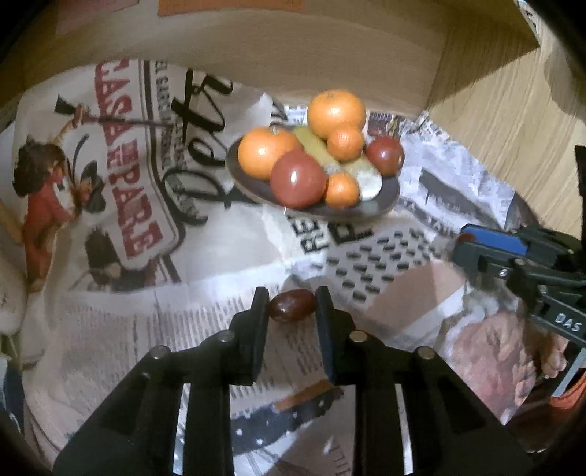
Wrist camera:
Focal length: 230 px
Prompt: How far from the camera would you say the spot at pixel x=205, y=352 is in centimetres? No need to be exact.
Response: The z-distance from the camera to the spot at pixel x=205, y=352 is 7 centimetres.

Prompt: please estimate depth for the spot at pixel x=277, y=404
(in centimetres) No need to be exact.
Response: The camera is separated from the spot at pixel x=277, y=404 by 10 centimetres.

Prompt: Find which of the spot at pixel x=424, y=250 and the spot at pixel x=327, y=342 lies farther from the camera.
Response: Of the spot at pixel x=424, y=250 and the spot at pixel x=327, y=342, the more remote from the camera is the spot at pixel x=424, y=250.

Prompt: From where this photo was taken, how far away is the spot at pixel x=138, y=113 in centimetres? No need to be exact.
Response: The spot at pixel x=138, y=113 appears at a camera distance of 16 centimetres.

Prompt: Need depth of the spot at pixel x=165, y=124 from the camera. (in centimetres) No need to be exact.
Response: The camera sees the spot at pixel x=165, y=124 at a depth of 18 centimetres.

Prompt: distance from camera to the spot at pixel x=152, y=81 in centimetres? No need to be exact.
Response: From where the picture was taken, the spot at pixel x=152, y=81 is about 15 centimetres away.

